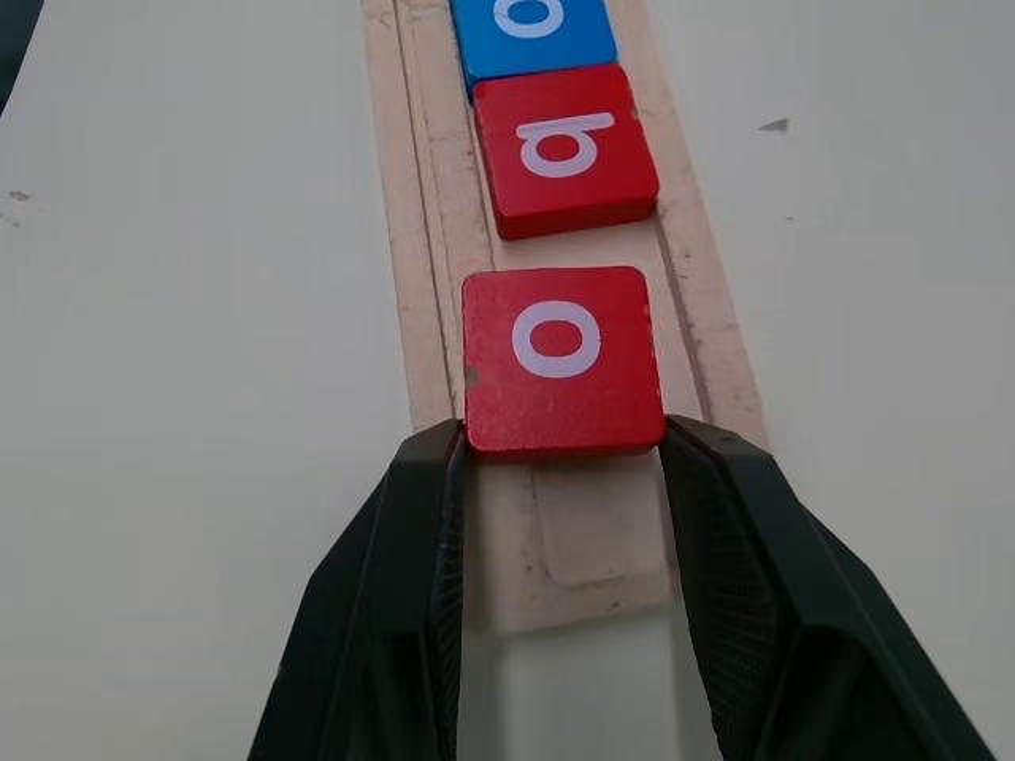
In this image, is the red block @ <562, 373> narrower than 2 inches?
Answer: yes
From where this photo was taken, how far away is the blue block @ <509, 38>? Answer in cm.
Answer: 12.6 centimetres.
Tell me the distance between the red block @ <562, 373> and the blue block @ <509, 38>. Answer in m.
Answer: Roughly 0.076 metres.
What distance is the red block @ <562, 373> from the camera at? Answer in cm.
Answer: About 9.4 centimetres.
